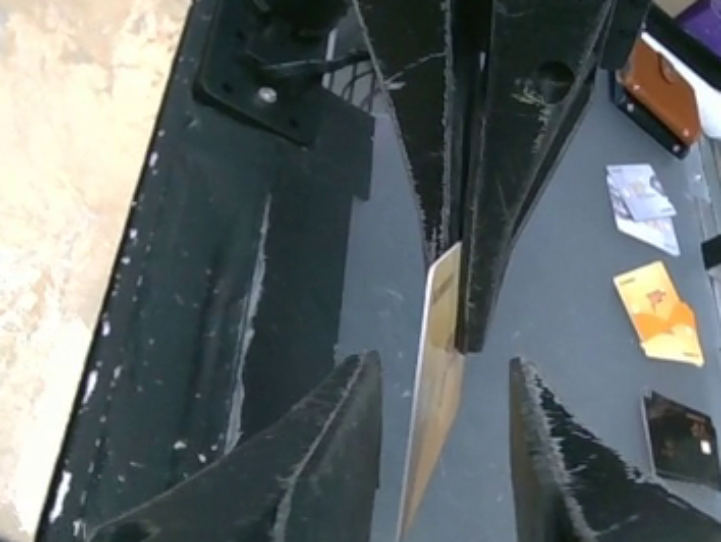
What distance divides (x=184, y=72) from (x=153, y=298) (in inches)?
5.15

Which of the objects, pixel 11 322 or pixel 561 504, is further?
pixel 11 322

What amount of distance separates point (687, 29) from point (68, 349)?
0.722 meters

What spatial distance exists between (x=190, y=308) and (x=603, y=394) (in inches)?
11.83

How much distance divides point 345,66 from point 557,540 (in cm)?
45.0

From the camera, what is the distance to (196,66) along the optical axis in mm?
433

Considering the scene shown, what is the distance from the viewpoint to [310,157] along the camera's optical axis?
453 mm

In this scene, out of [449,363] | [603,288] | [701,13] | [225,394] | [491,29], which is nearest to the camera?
[491,29]

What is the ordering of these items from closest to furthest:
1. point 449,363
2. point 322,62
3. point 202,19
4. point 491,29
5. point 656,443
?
point 491,29
point 449,363
point 202,19
point 322,62
point 656,443

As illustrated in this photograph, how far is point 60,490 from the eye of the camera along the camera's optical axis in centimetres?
31.4

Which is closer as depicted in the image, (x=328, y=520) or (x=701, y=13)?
(x=328, y=520)

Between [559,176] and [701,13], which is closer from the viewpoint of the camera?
[559,176]

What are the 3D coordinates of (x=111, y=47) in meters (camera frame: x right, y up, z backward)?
(-0.120, 0.110, -0.407)

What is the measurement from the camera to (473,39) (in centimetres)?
15.2

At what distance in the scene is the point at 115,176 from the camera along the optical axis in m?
0.381

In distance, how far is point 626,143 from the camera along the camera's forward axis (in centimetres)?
70.2

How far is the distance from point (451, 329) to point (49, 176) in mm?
237

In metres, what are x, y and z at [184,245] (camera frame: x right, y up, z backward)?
(-0.080, 0.012, -0.385)

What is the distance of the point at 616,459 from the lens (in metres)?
0.092

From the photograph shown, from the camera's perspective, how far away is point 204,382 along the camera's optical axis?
363 millimetres

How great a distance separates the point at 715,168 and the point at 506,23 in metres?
0.774

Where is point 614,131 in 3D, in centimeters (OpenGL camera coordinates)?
(23.1, 12.7, -69.6)

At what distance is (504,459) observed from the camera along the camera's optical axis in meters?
0.451
